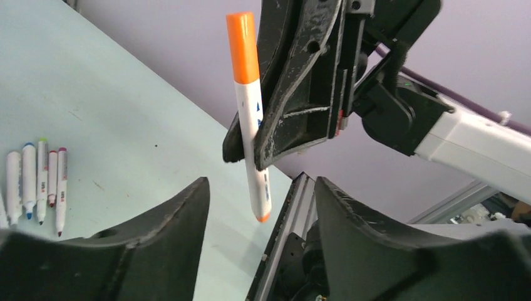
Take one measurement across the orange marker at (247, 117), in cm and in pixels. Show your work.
Physical size ≈ 1.2 cm
Endpoints: (239, 119), (262, 116)
Size in pixels = sqrt((262 - 239)^2 + (119 - 116)^2) = 23 px
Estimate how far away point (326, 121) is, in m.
0.189
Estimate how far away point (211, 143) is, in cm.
58.6
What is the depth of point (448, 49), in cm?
50.5
